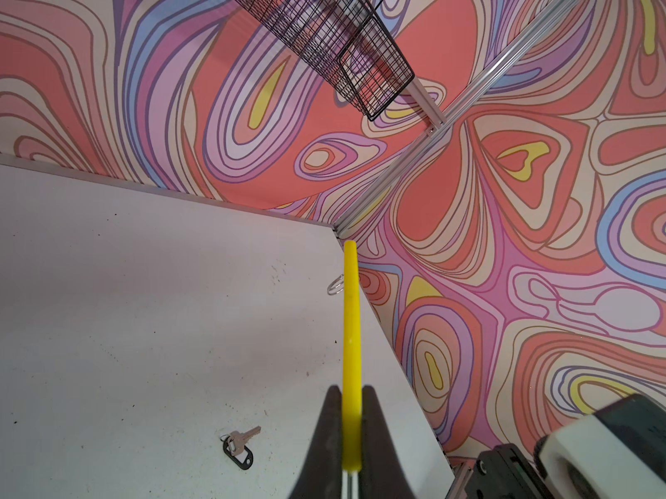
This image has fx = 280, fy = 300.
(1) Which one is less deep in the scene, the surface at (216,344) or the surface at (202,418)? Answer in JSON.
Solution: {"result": "surface at (202,418)"}
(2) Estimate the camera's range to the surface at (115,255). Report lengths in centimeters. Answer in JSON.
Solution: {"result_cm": 44.0}
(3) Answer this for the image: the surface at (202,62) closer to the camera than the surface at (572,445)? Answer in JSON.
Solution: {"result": false}
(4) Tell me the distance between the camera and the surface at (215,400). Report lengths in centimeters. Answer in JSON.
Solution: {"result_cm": 41.5}
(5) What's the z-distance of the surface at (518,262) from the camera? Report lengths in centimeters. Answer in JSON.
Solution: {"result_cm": 65.0}
